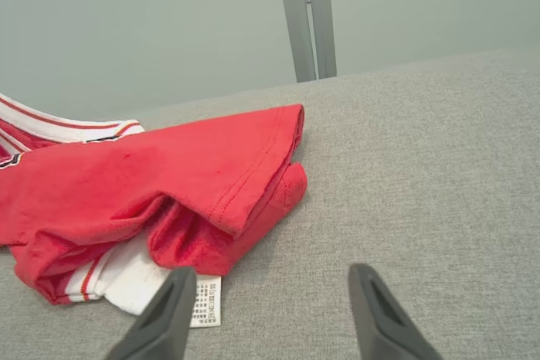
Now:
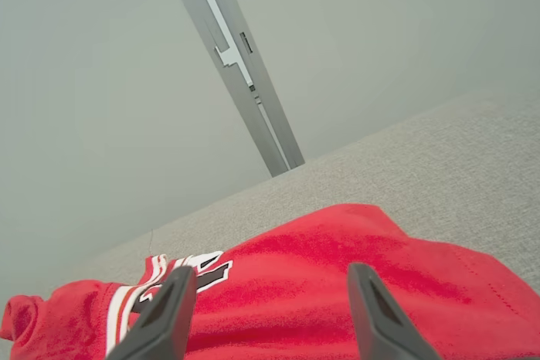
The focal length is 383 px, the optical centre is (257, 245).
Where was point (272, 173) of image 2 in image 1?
[297, 76]
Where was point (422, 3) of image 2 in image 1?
out of view
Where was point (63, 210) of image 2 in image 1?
[60, 63]
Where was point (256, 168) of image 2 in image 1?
[282, 72]
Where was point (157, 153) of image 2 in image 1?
[178, 24]
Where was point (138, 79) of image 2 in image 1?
out of view
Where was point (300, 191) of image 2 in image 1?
[342, 102]
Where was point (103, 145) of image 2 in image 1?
out of view
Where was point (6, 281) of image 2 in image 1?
out of view
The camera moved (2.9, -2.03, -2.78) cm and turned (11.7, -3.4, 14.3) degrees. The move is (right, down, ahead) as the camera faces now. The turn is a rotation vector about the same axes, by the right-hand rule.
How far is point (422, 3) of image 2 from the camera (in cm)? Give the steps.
Match in image 1: out of view, so can't triangulate
Estimated depth ≈ 61.0 cm
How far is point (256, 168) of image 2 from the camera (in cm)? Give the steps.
Match in image 1: (282, 72)
Lens distortion: small
With the camera's turn undone = (282, 72) rotated by (-11.7, 3.4, -14.3) degrees = (271, 155)
Parallax in x = 271 - 256 = 15 px
Pixels from centre = 271 - 257 = 14 px
Depth = (focal length × move right - pixels from centre × move ahead) / parallax = (383 × 2.9 - 14 × (-2.78)) / 15 = (1110.7 - (-38.92)) / 15 = 1149.62 / 15 = 76.6 cm
